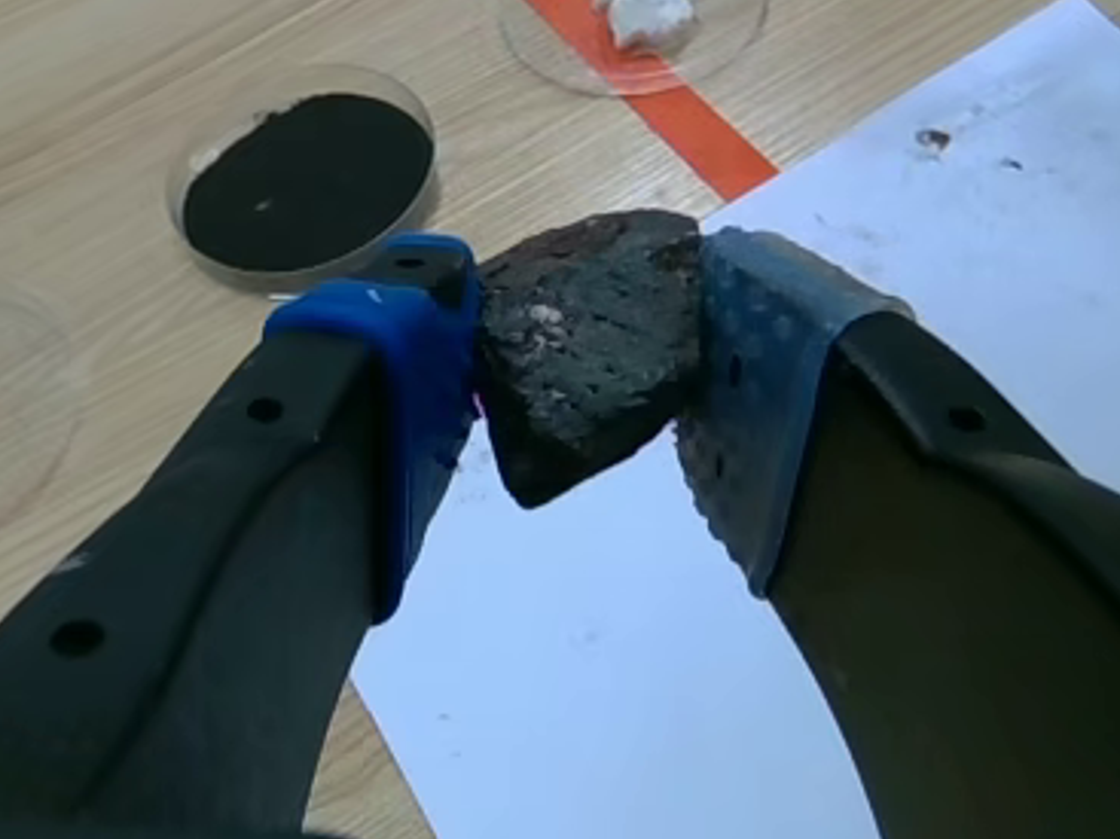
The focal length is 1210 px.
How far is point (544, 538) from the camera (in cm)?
30.4
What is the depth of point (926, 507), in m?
0.10
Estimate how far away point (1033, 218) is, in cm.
33.6
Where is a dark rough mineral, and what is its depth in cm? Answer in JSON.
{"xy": [587, 349], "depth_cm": 13.4}
